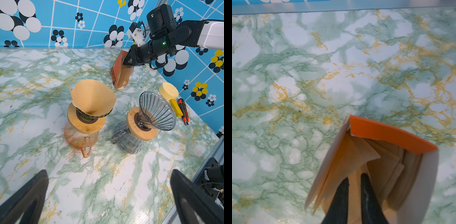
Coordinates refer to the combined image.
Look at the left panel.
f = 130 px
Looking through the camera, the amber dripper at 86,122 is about 307 millimetres away.
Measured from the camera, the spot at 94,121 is 318 millimetres away.
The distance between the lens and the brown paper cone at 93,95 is 313 millimetres.
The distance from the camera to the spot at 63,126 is 387 millimetres.
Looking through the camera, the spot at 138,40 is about 456 millimetres away.
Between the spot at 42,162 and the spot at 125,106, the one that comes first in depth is the spot at 42,162.
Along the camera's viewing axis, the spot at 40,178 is 83 millimetres out.
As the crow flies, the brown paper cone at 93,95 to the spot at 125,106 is 244 millimetres.
